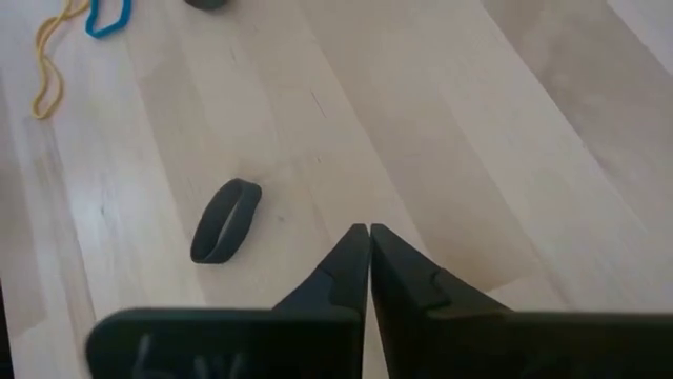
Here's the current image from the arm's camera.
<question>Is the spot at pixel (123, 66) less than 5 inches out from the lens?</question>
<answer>no</answer>
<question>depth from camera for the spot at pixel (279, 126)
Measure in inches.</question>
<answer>about 8.8 inches</answer>
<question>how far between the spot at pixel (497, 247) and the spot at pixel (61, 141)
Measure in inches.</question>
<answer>about 13.5 inches</answer>
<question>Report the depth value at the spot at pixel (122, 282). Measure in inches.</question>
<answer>about 9.6 inches</answer>
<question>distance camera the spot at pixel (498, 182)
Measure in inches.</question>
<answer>about 7.0 inches</answer>
